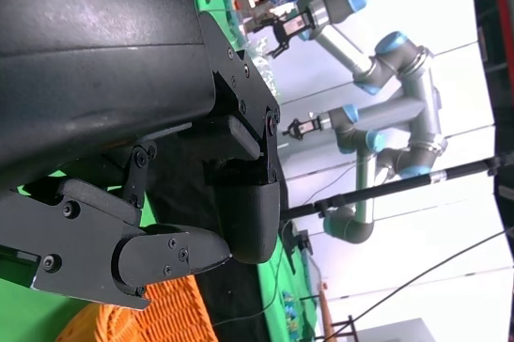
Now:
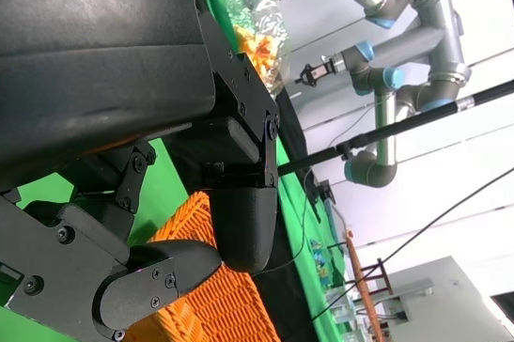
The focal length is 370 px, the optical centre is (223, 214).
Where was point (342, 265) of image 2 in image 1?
[314, 318]
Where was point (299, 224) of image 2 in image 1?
[272, 275]
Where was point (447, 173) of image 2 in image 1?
[422, 235]
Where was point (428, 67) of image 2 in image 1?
[408, 134]
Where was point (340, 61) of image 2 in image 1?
[327, 119]
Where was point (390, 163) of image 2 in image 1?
[367, 220]
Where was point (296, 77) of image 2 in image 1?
[284, 129]
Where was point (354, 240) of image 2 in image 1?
[328, 293]
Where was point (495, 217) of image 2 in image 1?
[465, 282]
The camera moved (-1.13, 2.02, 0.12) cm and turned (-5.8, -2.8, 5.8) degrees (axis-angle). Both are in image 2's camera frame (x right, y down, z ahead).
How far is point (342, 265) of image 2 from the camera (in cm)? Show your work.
In image 1: (314, 318)
Lens distortion: small
Without the rotation = (314, 318) rotated by (5.8, 2.8, -5.8) degrees = (339, 269)
Shift in y = 269 - 265 = 4 px, too small to triangulate
Estimated depth ~ 153.9 cm
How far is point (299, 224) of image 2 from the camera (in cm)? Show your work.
In image 1: (272, 275)
Lens distortion: small
Without the rotation = (272, 275) rotated by (5.8, 2.8, -5.8) degrees = (294, 231)
Shift in y = 231 - 224 = 7 px, too small to triangulate
Estimated depth ~ 98.5 cm
